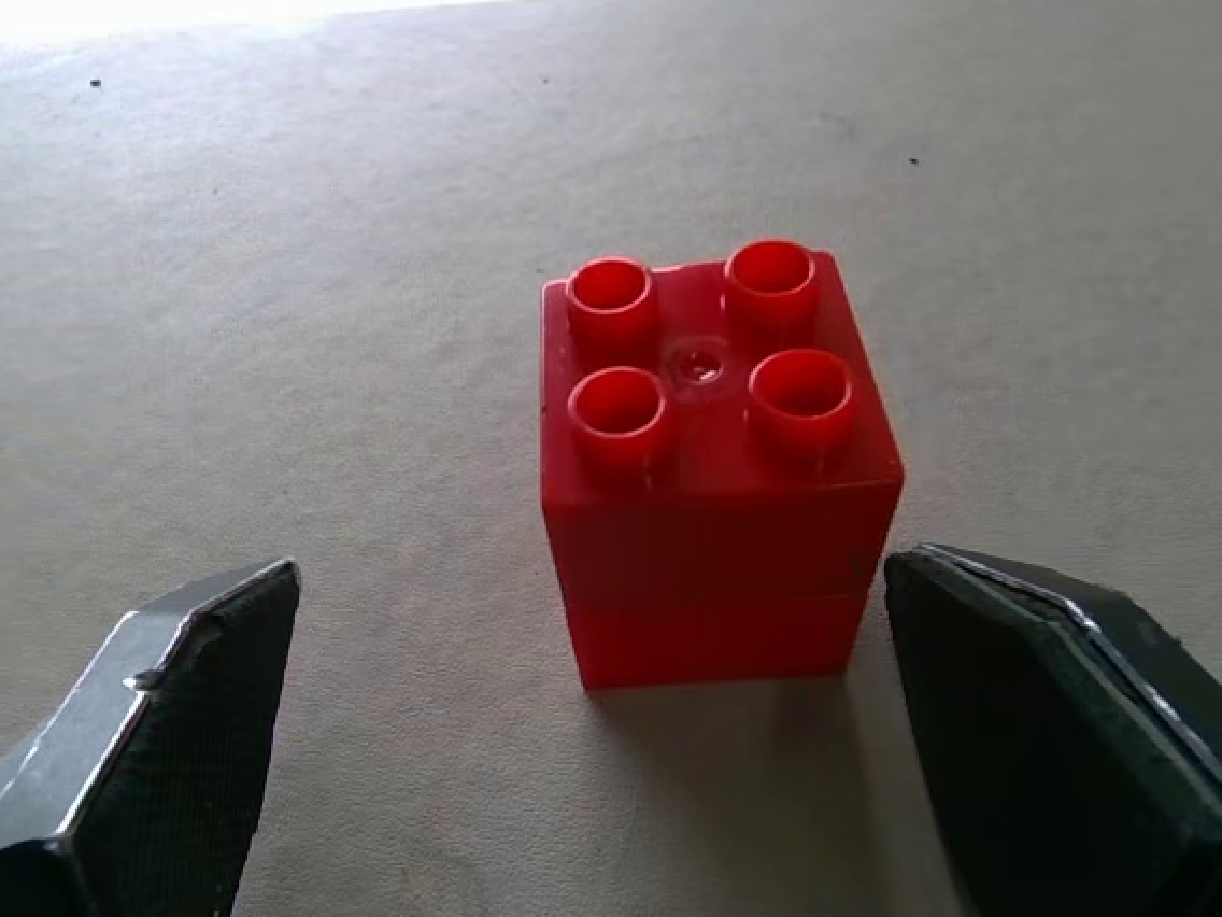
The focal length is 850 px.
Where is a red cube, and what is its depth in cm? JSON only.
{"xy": [721, 466], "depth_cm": 7.4}
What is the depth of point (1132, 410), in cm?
11.6
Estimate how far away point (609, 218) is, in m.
0.160
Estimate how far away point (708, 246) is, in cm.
15.1
